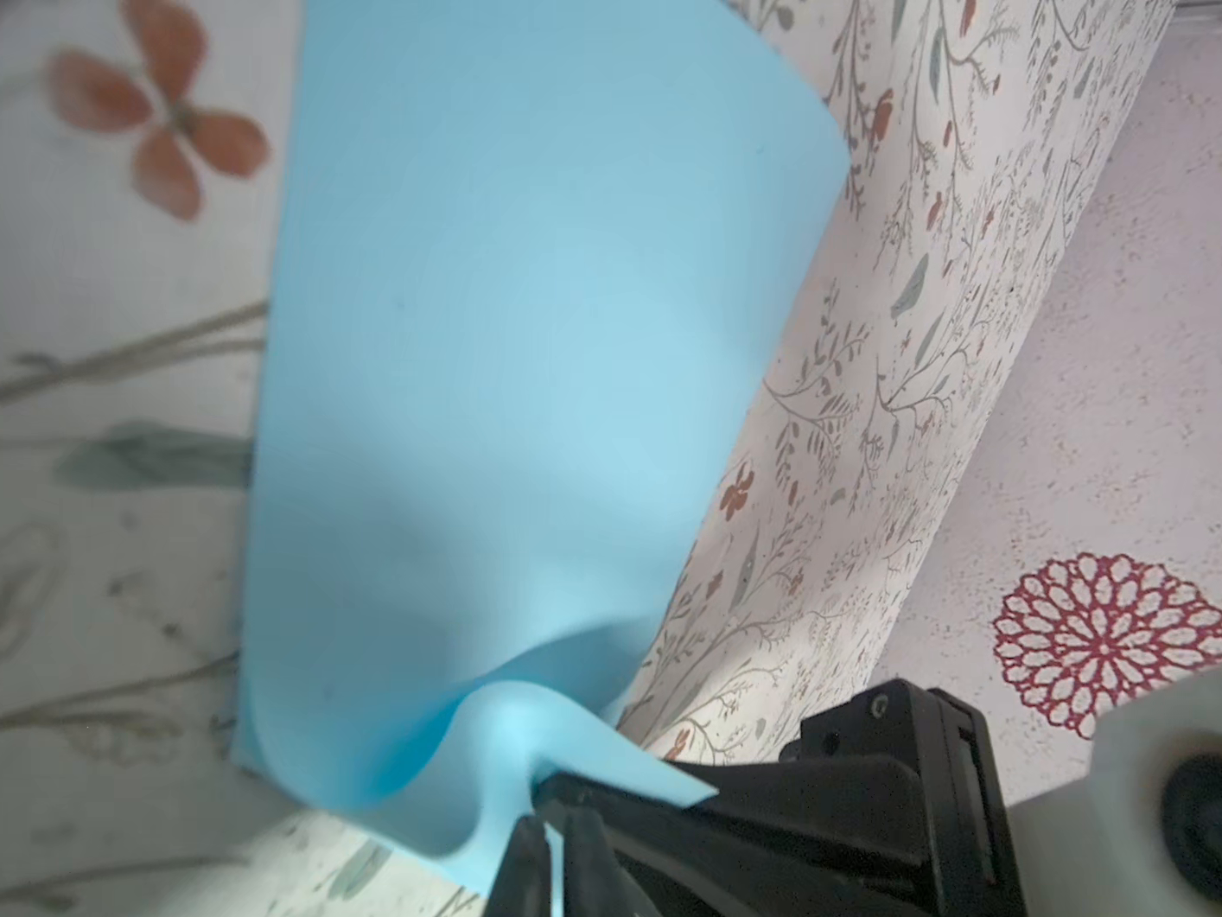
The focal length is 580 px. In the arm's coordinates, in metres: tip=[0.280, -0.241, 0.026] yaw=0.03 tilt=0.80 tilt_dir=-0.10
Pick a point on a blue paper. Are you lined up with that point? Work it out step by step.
Blue paper: at (563, 185)
Going straight down, the gripper lands at: (461, 750)
Error right in the image ≈ 0.026 m
Error up in the image ≈ 0.087 m
Image right, in the arm's axes = (cos(yaw), sin(yaw)) = (cos(0.03), sin(0.03)) = (1.000, 0.030)
Image up, in the arm's axes = (-sin(yaw), cos(yaw)) = (-0.030, 1.000)
Move = error right × image right + error up × image up = 0.026 × (1.000, 0.030) + 0.087 × (-0.030, 1.000) = (0.023, 0.088) m
Target = tip + move = (0.280, -0.241) + (0.023, 0.088) = (0.303, -0.153) m
Distance to move = √(0.023² + 0.088²) = 0.091 m
Lined up (within 0.02 m)? 0.091 ≥ 0.02, so no
